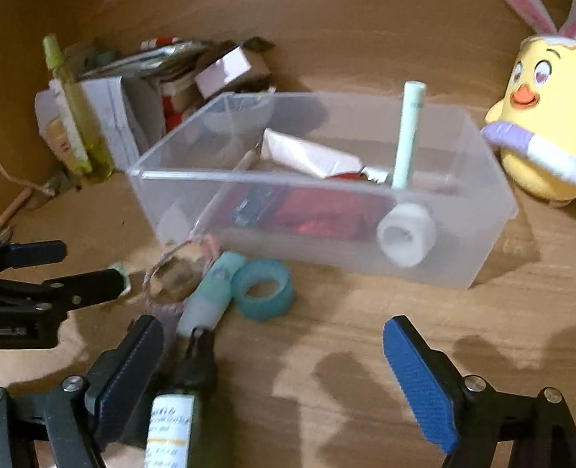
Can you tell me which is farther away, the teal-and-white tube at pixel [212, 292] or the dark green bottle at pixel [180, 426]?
The teal-and-white tube
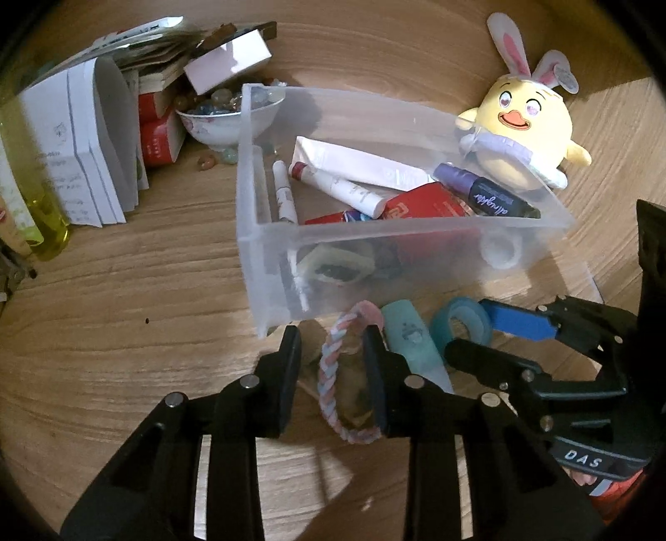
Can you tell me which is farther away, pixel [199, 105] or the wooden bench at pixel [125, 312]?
Pixel [199, 105]
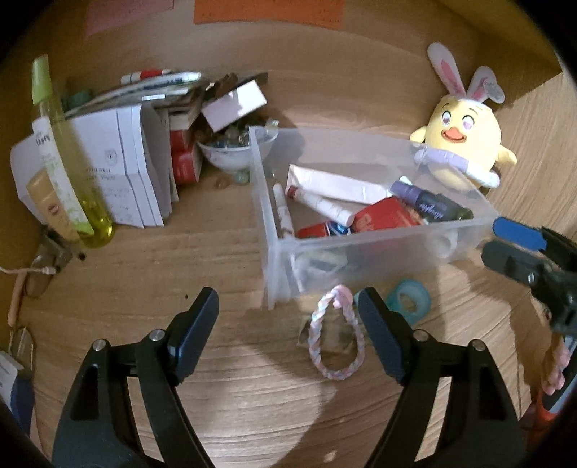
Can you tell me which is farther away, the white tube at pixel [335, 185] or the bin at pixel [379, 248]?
The white tube
